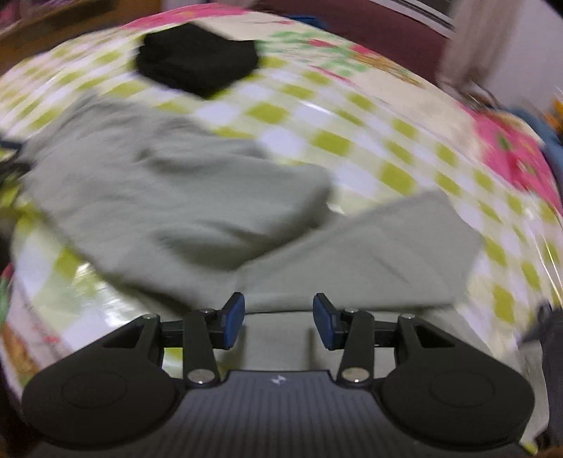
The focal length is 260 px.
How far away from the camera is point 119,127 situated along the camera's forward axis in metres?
0.249

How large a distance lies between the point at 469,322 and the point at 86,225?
1.287 ft

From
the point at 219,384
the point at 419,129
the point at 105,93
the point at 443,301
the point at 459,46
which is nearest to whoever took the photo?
the point at 219,384

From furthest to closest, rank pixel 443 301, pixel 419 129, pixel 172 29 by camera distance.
pixel 419 129, pixel 172 29, pixel 443 301

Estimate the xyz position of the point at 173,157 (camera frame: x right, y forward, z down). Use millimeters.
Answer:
(-98, 220, -73)

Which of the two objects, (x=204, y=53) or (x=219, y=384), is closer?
(x=219, y=384)

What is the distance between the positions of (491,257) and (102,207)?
0.495 meters

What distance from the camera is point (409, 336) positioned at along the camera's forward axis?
0.239ft

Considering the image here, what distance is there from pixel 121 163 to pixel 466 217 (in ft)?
1.575

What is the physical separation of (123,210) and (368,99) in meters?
0.506

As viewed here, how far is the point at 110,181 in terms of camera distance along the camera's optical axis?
0.662ft

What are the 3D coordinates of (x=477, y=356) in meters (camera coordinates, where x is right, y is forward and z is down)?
(0.055, 0.052, 0.033)

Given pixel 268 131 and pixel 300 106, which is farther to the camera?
pixel 300 106

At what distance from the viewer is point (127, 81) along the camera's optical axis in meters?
0.321

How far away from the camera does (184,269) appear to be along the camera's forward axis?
0.185 meters

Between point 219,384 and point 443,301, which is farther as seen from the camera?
point 443,301

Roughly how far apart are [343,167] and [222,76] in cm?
24.6

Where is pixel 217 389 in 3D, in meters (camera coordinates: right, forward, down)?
(-0.014, 0.051, 0.034)

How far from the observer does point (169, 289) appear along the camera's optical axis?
17.4 cm

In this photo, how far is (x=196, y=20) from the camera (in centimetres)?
65.7

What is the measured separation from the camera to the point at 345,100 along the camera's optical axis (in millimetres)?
440

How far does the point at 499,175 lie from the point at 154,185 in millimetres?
686

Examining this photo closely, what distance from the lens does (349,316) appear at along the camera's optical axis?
0.320 ft
